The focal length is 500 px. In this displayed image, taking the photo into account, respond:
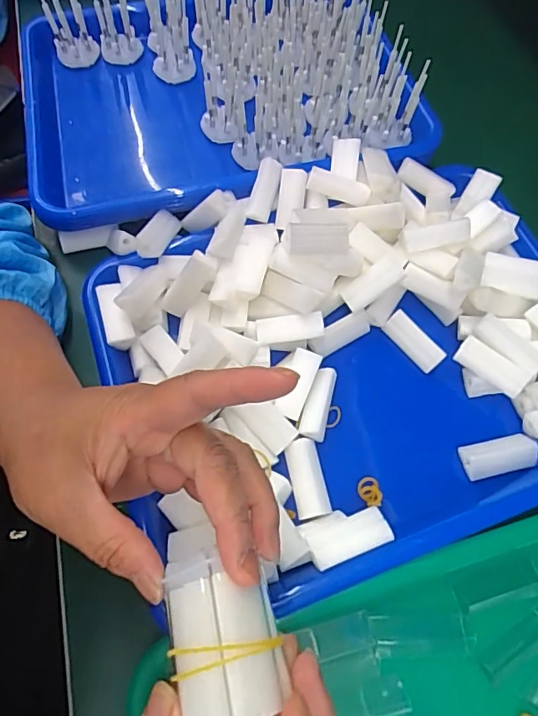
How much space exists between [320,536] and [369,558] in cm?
2.9

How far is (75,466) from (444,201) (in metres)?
0.326

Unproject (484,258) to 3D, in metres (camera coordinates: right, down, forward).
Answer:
(0.156, -0.074, 0.355)

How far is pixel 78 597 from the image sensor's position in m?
0.299

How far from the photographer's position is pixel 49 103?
413 millimetres

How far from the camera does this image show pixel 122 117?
1.375 ft

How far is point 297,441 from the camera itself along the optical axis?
32.3cm

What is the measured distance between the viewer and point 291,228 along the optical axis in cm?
31.5

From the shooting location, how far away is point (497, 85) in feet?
3.307

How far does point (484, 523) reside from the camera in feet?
0.983

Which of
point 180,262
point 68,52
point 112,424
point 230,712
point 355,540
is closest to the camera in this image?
point 230,712

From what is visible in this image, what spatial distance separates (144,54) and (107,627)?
458 millimetres

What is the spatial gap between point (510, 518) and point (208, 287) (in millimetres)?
236

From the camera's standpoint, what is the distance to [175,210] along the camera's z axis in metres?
0.365

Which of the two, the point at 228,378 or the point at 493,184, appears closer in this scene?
the point at 228,378

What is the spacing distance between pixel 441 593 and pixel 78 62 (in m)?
0.507

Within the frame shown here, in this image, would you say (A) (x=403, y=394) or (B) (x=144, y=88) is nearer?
(A) (x=403, y=394)

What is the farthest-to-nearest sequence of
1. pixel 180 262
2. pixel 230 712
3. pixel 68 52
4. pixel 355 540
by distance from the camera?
pixel 68 52
pixel 180 262
pixel 355 540
pixel 230 712

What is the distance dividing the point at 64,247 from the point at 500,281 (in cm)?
32.8

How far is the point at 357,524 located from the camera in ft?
0.971

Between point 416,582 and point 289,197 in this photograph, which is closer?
point 416,582

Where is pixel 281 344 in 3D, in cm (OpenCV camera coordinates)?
(0.9, -1.1, 33.7)

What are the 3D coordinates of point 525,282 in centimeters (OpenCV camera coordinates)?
(18.1, -5.5, 35.0)
